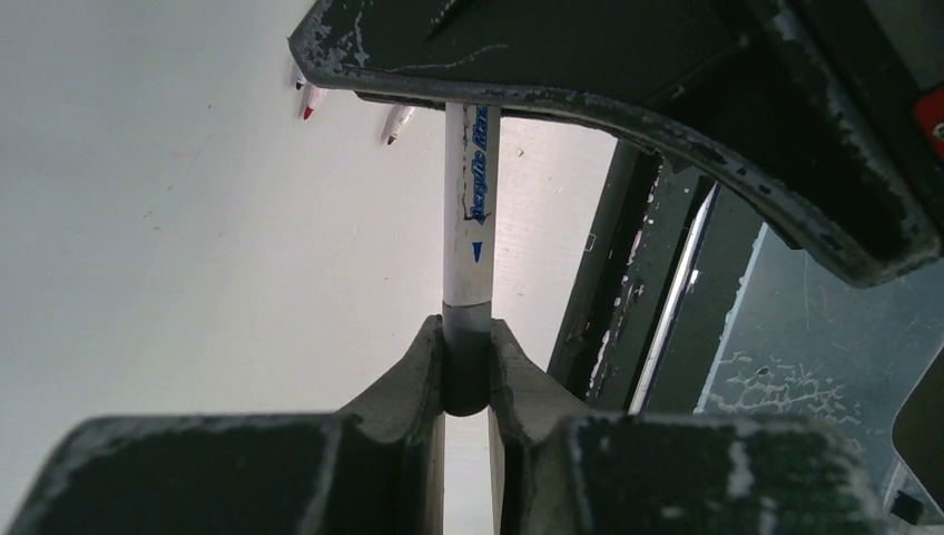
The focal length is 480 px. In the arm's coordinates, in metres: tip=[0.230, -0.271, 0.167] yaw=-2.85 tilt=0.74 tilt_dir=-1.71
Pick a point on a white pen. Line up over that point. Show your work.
White pen: at (394, 123)
Spot straight below the gripper: (381, 246)
Gap right in the picture ≈ 0.010 m
Gap up in the picture ≈ 0.072 m
Picture right, in the arm's axes = (cos(yaw), sin(yaw)) = (cos(-2.85), sin(-2.85)) = (-0.958, -0.287)
Picture up, in the arm's axes = (-sin(yaw), cos(yaw)) = (0.287, -0.958)
Move = gap right * picture right + gap up * picture up = 0.010 * (-0.958, -0.287) + 0.072 * (0.287, -0.958) = (0.011, -0.072) m
Goal = tip + move = (0.230, -0.271) + (0.011, -0.072) = (0.241, -0.343) m
Distance to move = sqrt(0.011^2 + (-0.072)^2) = 0.073 m
Already lined up (within 0.02 m)? 0.073 >= 0.02, so no
